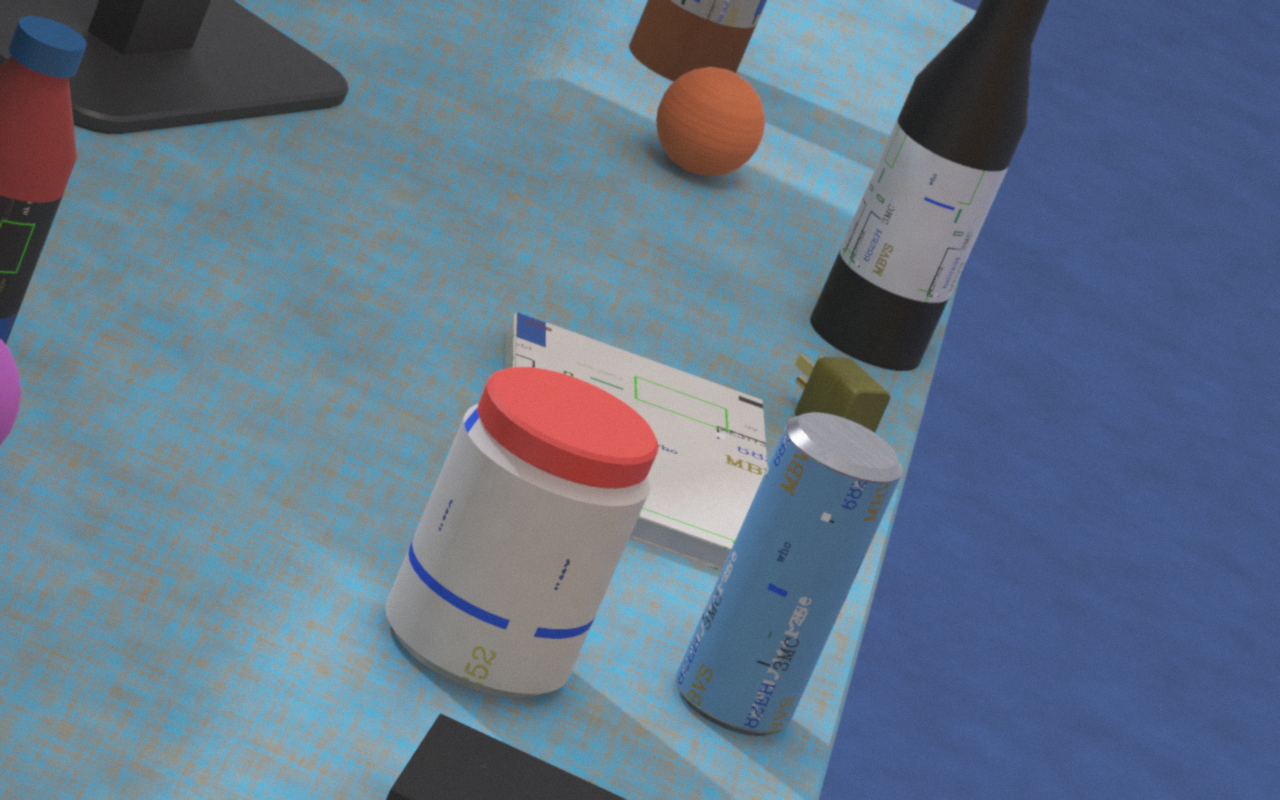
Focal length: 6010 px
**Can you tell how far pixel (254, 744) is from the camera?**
Roughly 2.37 m.

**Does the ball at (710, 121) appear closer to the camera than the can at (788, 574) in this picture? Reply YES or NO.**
NO.

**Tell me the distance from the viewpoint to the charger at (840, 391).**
Roughly 2.87 m.

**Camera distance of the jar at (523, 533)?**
Roughly 2.46 m.

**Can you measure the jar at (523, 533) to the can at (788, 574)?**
Roughly 0.13 m.

